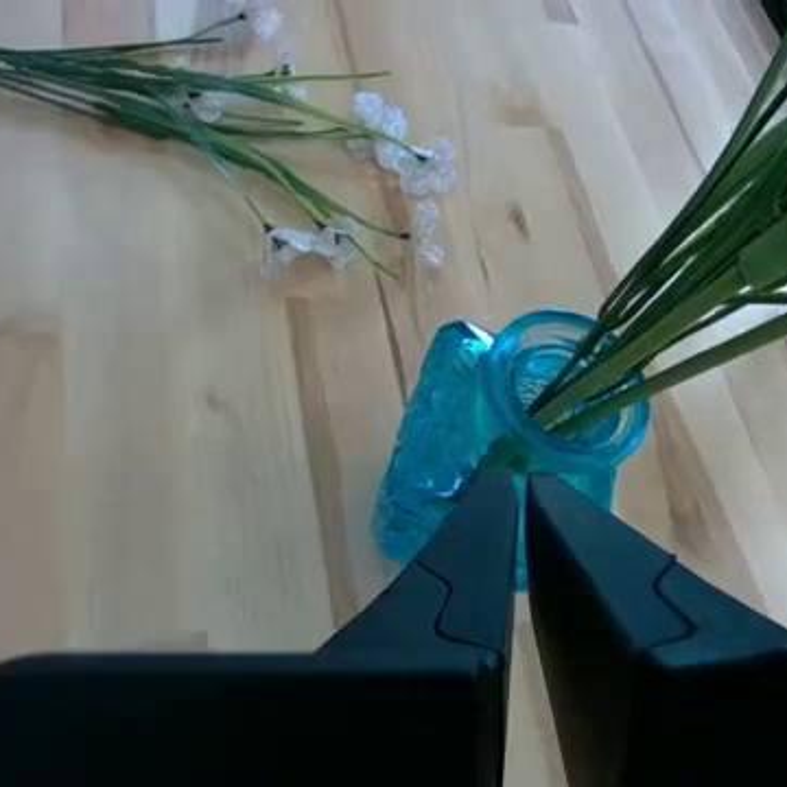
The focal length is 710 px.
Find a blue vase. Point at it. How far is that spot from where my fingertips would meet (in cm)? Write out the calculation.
Where the fingertips would meet: at (533, 509), depth ≈ 10.9 cm
Blue vase: at (486, 372), depth ≈ 17.9 cm
Ahead = object depth - fingertip depth = 17.9 - 10.9 = 7.0 cm
Right of the fingertips ≈ -0.5 cm
Down from the fingertips ≈ -2.2 cm
Total distance = sqrt(ahead^2 + right^2 + down^2) = sqrt(7.0^2 + (-0.5)^2 + (-2.2)^2) = 7.4 cm
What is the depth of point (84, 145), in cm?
31.4
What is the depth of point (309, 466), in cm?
28.2
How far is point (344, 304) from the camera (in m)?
0.320
